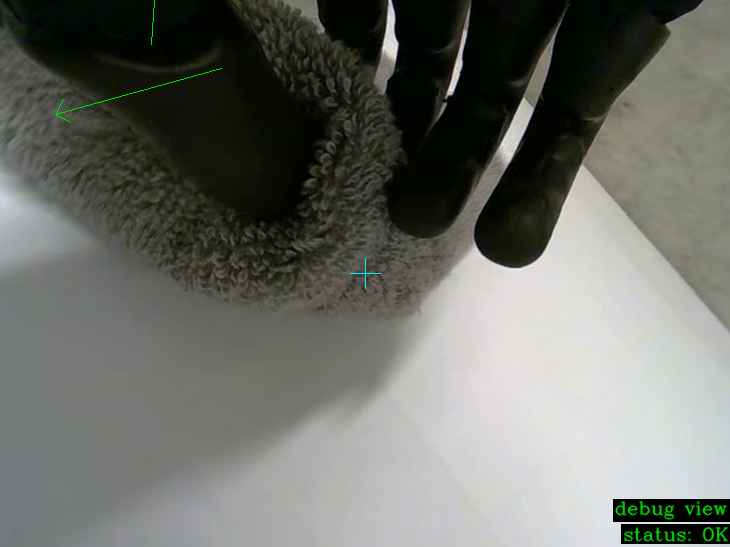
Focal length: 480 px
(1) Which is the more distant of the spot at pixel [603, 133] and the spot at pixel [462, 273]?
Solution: The spot at pixel [603, 133]
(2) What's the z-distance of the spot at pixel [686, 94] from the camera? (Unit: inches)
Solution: 20.9 in
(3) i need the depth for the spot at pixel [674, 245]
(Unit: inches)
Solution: 22.7 in
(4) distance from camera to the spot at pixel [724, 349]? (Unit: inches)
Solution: 20.2 in
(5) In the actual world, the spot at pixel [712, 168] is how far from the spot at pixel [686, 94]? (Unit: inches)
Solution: 3.4 in
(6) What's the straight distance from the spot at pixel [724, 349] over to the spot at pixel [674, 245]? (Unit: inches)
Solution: 5.2 in
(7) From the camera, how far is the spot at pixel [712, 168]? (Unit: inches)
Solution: 21.1 in
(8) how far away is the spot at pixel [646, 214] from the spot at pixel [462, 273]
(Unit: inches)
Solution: 15.7 in
